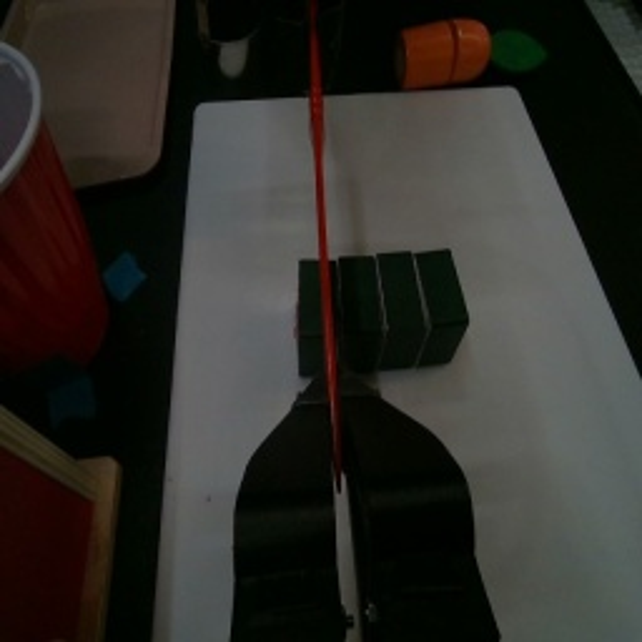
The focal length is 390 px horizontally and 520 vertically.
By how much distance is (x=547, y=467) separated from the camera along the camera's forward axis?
0.622 ft

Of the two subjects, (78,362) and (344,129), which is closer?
(78,362)

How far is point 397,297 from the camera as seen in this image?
0.183 metres

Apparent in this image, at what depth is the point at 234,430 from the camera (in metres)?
0.192

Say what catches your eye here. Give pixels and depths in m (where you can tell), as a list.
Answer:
- orange toy (447,46)
- roll (362,304): 0.181 m
- blade (319,226)

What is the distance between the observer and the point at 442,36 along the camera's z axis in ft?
0.929

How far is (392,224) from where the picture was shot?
0.831 ft

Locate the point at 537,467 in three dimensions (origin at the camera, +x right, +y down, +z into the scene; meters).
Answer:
(0.106, 0.054, 0.190)

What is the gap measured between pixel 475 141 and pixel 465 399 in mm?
156

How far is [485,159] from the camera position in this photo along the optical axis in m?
0.276

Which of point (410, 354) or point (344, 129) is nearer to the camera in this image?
point (410, 354)

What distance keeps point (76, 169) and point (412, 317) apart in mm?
239

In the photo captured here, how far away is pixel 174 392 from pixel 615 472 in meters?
0.222

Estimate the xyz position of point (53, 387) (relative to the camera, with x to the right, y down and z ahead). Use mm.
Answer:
(-138, 25, 197)

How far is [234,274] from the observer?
23.1 cm

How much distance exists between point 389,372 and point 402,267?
43 millimetres

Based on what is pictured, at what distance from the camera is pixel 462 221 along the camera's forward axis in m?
0.254
